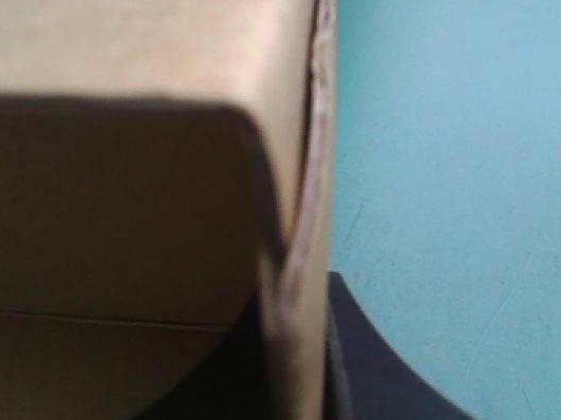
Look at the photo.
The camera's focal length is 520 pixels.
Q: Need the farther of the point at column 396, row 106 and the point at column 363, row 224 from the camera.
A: point at column 396, row 106
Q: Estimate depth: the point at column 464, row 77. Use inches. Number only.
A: 14.1
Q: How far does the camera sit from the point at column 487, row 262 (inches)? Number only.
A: 10.7
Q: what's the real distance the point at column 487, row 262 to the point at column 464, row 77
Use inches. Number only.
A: 5.9
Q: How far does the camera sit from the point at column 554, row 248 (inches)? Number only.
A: 10.9
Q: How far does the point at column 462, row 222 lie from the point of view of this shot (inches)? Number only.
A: 11.3
